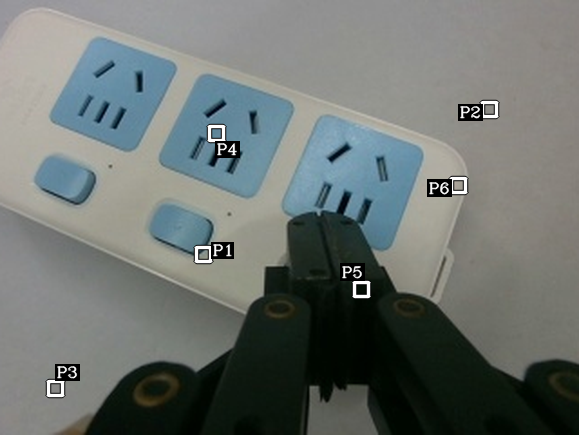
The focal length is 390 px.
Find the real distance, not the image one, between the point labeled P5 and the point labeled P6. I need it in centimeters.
6.3 cm.
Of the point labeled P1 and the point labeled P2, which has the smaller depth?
The point labeled P1.
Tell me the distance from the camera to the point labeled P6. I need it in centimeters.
12.1 cm.
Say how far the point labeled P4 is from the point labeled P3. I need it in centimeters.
10.9 cm.
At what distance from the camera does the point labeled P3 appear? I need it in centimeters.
14.0 cm.
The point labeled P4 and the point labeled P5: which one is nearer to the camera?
The point labeled P5.
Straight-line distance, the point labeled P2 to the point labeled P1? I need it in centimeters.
12.3 cm.
